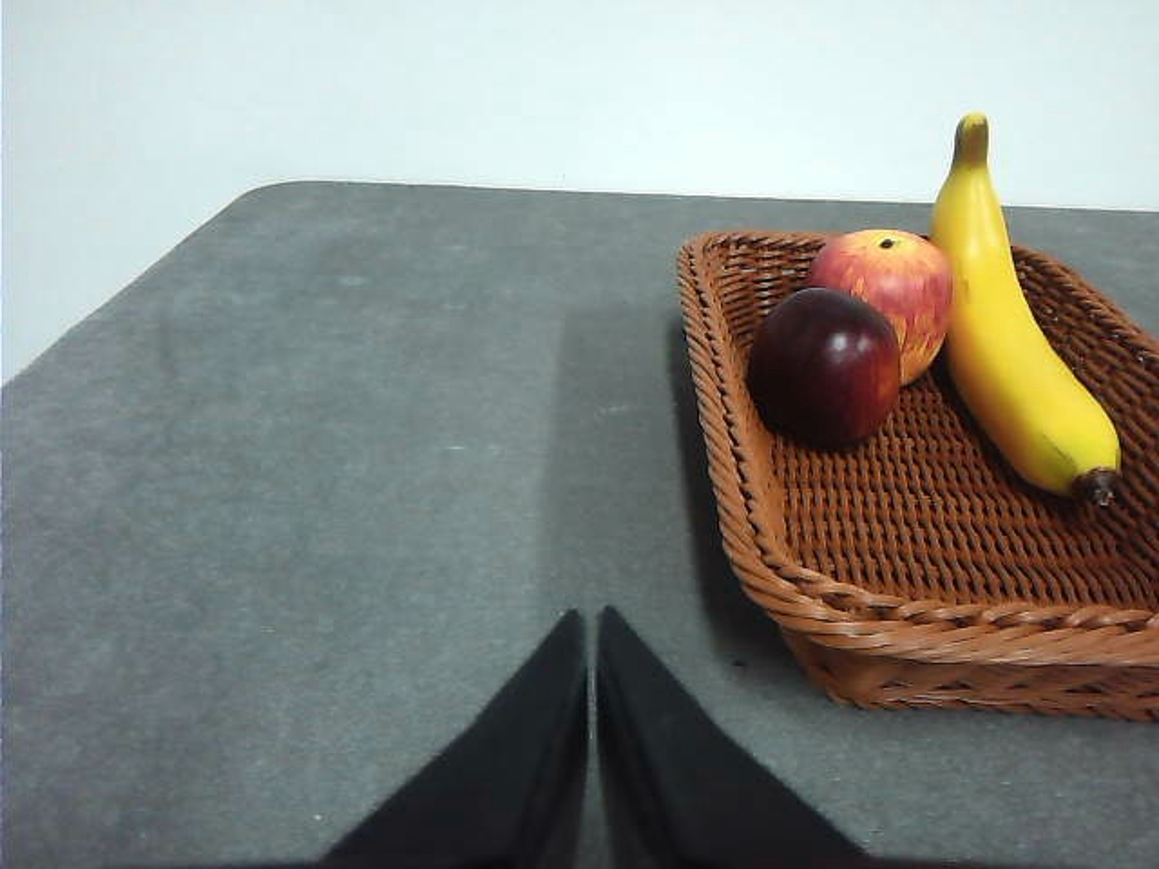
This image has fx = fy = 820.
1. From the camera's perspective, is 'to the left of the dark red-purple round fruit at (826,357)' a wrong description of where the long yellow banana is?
yes
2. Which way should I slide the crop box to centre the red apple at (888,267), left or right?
right
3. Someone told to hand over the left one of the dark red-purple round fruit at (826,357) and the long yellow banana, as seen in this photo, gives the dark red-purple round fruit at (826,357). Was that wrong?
no
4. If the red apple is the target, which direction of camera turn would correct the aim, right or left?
right
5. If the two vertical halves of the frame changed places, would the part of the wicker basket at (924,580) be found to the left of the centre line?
yes
